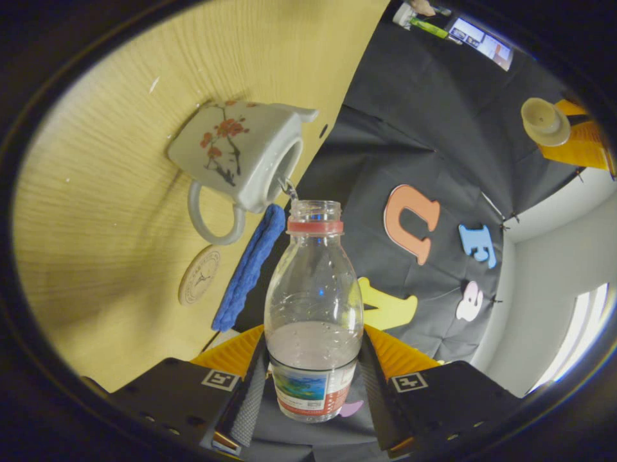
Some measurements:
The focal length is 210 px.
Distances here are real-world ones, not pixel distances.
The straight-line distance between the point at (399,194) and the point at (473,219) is 26.1 inches.
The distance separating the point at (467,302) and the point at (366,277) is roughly 28.3 inches.
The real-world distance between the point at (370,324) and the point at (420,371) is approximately 29.1 inches.
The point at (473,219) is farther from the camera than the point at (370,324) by 13.1 inches.
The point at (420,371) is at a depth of 2.4 inches.
